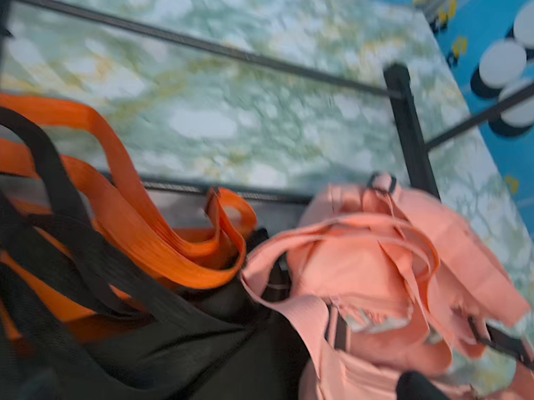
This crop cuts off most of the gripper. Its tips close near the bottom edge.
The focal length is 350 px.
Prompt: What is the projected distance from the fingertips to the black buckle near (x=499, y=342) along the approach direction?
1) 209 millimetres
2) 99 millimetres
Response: 1

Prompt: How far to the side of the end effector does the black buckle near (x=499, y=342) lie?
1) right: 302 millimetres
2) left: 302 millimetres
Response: 1

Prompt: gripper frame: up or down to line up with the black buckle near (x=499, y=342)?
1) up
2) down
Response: 2

